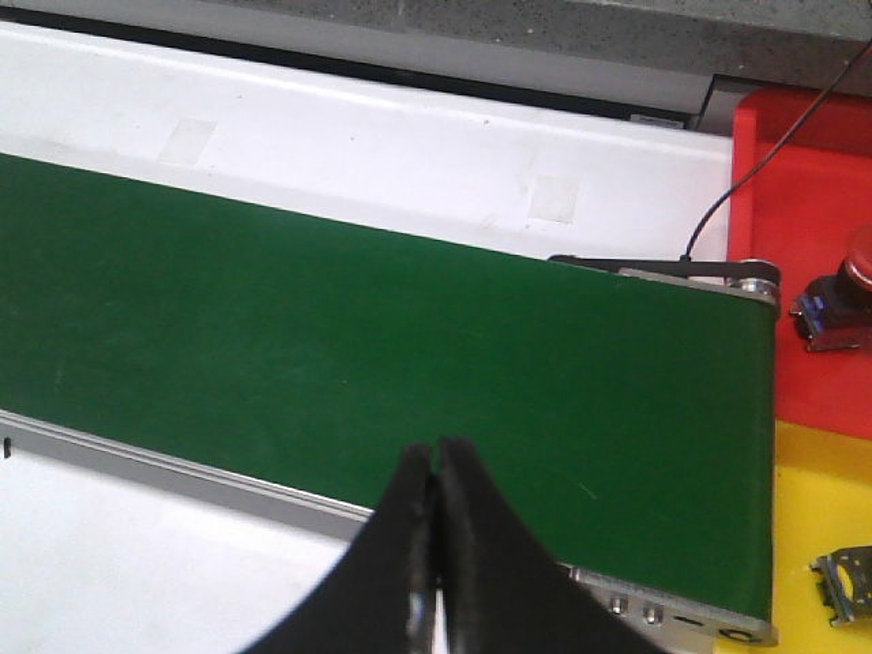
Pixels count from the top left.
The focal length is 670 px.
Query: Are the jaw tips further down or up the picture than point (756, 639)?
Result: Up
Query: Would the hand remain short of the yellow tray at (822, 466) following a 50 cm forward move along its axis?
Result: No
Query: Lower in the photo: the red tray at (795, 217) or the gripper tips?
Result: The gripper tips
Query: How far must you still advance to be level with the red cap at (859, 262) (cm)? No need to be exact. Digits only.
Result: 23
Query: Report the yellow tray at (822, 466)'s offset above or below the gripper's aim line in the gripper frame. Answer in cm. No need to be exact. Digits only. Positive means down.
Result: +13
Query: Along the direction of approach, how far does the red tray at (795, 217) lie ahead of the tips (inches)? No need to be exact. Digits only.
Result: 14
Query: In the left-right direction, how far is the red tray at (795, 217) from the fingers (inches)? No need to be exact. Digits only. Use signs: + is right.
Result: +9
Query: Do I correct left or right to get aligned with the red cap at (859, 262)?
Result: right
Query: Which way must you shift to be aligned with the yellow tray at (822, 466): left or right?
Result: right
